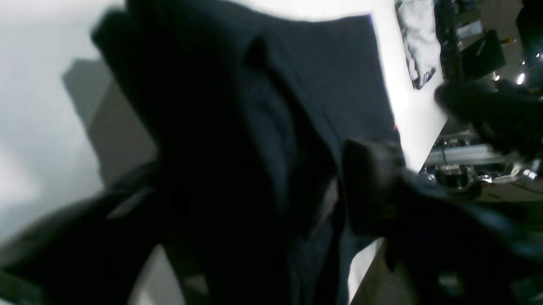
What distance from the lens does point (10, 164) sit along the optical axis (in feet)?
0.25

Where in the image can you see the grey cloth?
(418, 42)
